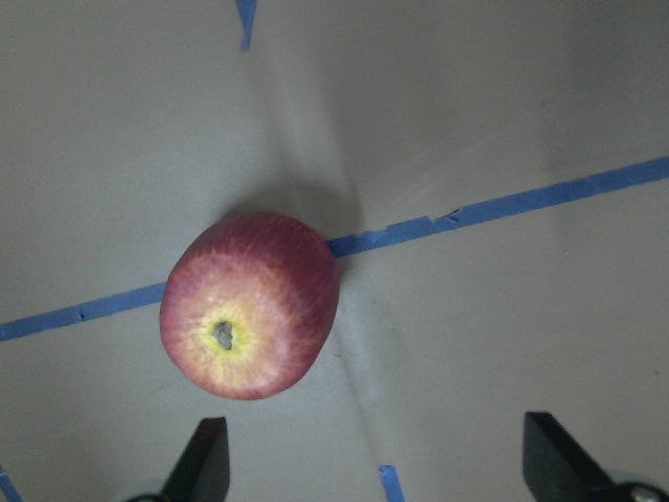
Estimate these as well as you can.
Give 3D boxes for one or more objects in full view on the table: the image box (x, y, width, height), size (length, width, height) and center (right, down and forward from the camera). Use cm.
1. red apple: [160, 213, 179, 187]; [7.1, 6.7, 5.8]; [-3.5, 1.8, 22.1] cm

